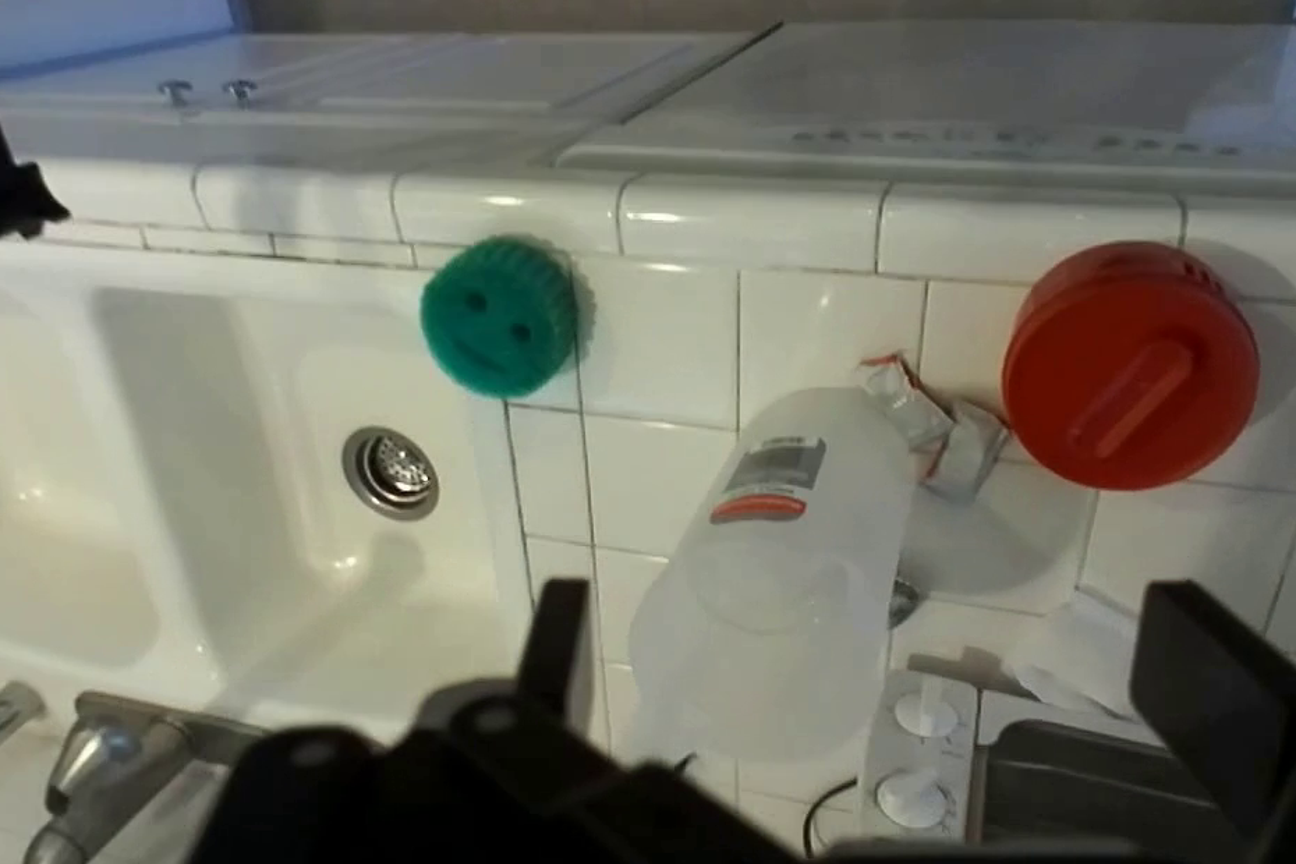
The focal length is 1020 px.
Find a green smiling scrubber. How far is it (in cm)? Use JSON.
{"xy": [498, 301], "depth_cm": 63.4}
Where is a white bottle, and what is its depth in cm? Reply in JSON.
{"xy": [758, 629], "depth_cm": 59.5}
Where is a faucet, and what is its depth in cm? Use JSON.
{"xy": [138, 740], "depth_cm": 81.2}
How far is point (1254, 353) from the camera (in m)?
0.500
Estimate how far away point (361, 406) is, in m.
1.035
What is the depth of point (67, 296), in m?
0.838
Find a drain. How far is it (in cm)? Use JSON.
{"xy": [386, 464], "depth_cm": 107.7}
